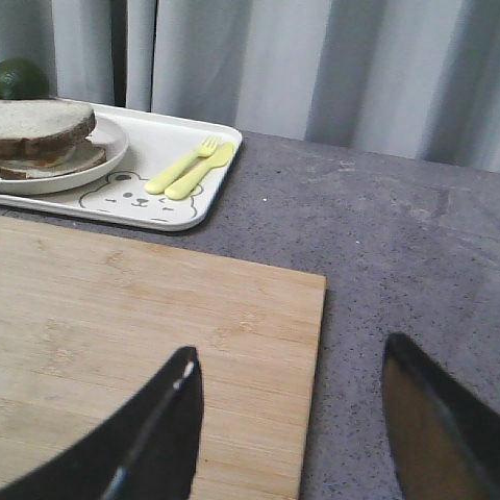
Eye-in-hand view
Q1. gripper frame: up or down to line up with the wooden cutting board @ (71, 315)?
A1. Go down.

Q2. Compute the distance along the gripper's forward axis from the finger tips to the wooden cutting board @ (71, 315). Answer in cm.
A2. Something like 21.7cm.

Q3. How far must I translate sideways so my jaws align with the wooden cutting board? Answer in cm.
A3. About 15.3cm left, I think.

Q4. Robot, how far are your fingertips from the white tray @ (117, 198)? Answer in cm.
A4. Around 44.6cm, I'd say.

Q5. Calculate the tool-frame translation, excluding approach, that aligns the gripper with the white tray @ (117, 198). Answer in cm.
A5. You'd move 17.7cm left and 7.4cm down.

